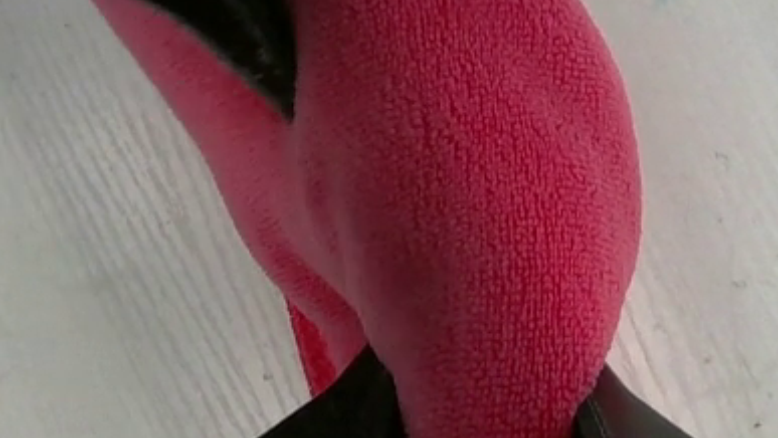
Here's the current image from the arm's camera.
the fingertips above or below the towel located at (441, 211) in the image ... below
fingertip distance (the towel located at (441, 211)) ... 2.0 inches
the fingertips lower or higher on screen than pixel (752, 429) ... higher
